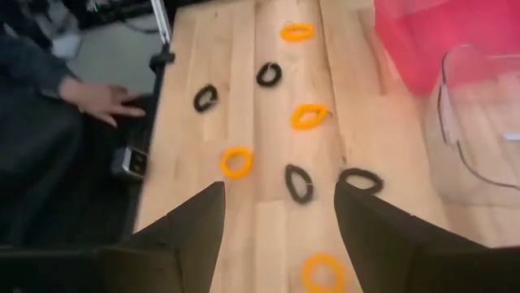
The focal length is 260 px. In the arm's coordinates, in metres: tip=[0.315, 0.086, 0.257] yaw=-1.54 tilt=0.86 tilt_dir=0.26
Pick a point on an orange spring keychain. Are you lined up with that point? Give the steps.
Orange spring keychain: pixel (320, 257)
Where the gripper would land, going straight down: (318, 252)
Offset right in the picture: about 0.003 m
Offset up in the picture: about -0.005 m
Picture right, in the arm's axes = (cos(yaw), sin(yaw)) = (cos(-1.54), sin(-1.54)) = (0.031, -1.000)
Picture up, in the arm's axes = (-sin(yaw), cos(yaw)) = (1.000, 0.031)
Move = offset right * picture right + offset up * picture up = 0.003 * (0.031, -1.000) + (-0.005) * (1.000, 0.031) = (-0.005, -0.003) m
Goal = tip + move = (0.315, 0.086) + (-0.005, -0.003) = (0.310, 0.083) m
Distance to move = sqrt((-0.005)^2 + (-0.003)^2) = 0.006 m
Lined up (within 0.02 m)? 0.006 < 0.02, so yes
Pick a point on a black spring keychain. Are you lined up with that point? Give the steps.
Black spring keychain: pixel (268, 84)
Where the gripper would land, going straight down: (318, 252)
Offset right in the picture: about -0.061 m
Offset up in the picture: about 0.284 m
Picture right, in the arm's axes = (cos(yaw), sin(yaw)) = (cos(-1.54), sin(-1.54)) = (0.031, -1.000)
Picture up, in the arm's axes = (-sin(yaw), cos(yaw)) = (1.000, 0.031)
Move = offset right * picture right + offset up * picture up = -0.061 * (0.031, -1.000) + 0.284 * (1.000, 0.031) = (0.282, 0.070) m
Goal = tip + move = (0.315, 0.086) + (0.282, 0.070) = (0.597, 0.156) m
Distance to move = sqrt(0.282^2 + 0.070^2) = 0.291 m
Lined up (within 0.02 m)? 0.291 >= 0.02, so no
